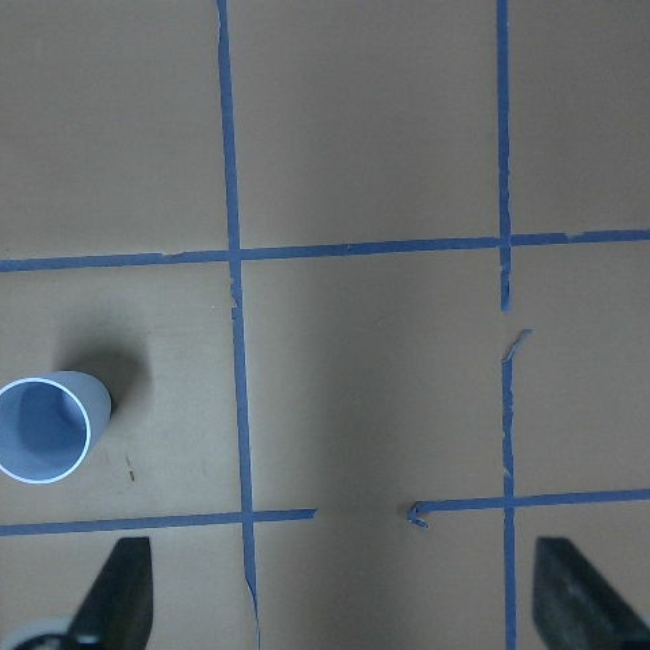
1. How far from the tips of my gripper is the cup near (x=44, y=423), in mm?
447
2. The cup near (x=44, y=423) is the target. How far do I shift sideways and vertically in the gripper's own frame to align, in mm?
226 to the left, 67 down
